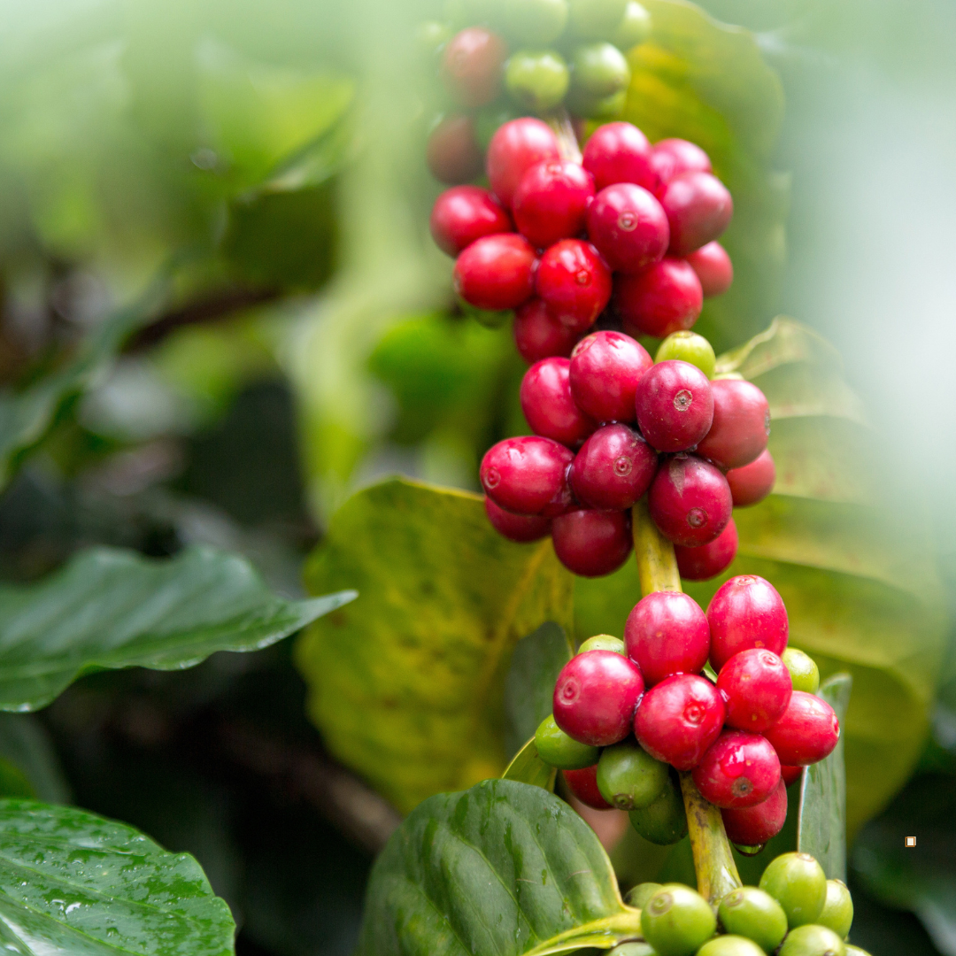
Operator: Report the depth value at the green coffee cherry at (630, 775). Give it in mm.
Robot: Approximately 217 mm
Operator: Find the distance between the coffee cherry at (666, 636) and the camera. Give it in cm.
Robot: Approximately 21.7 cm
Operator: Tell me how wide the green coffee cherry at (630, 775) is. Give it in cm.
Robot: Approximately 1.1 cm
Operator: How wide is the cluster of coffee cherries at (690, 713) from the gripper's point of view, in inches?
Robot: Approximately 1.7 in
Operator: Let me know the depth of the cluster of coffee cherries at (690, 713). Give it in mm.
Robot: Approximately 210 mm
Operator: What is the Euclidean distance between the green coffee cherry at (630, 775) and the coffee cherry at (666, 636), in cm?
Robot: Approximately 2.2 cm
